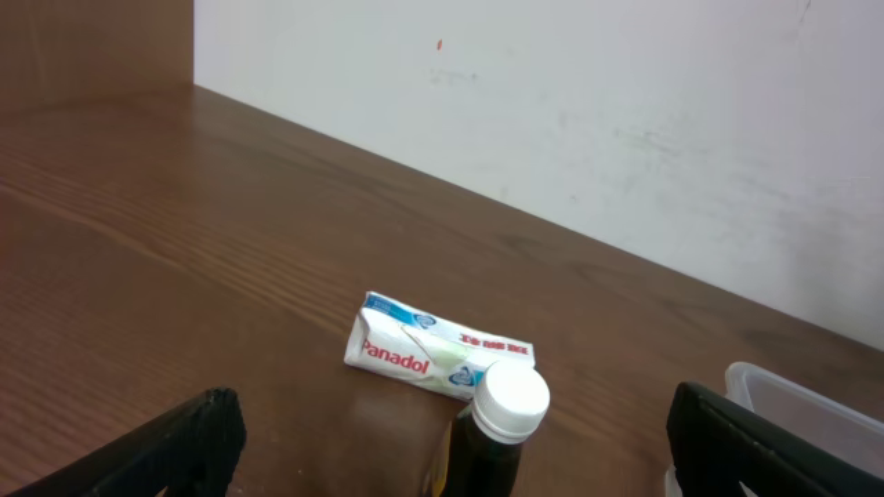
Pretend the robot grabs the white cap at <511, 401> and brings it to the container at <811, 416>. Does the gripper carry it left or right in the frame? right
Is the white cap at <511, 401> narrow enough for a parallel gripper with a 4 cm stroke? yes
